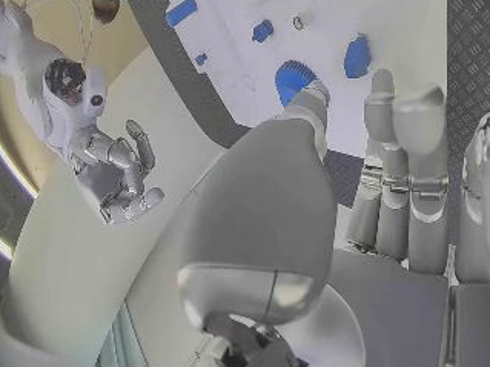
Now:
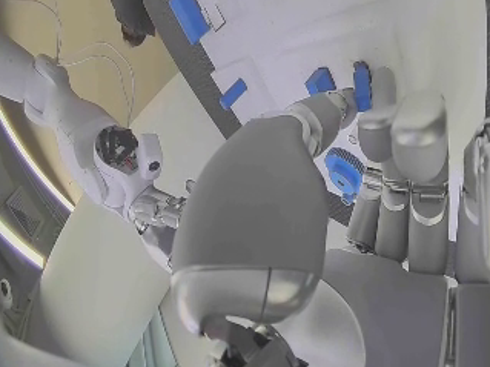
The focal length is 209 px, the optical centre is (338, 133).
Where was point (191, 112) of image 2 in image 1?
[157, 89]
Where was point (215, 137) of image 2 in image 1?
[182, 116]
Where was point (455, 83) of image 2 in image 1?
out of view
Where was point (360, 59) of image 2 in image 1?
out of view
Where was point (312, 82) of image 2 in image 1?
out of view
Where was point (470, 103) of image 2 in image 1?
out of view
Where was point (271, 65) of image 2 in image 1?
out of view
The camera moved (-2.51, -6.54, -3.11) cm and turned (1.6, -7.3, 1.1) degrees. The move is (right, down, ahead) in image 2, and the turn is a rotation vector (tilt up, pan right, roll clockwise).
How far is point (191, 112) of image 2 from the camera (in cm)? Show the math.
Same point in image 1: (157, 89)
Lens distortion: too large to triangulate
Estimated depth ≈ 128.5 cm
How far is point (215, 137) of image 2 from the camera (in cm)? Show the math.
Same point in image 1: (182, 116)
Lens distortion: too large to triangulate
Estimated depth ≈ 142.9 cm
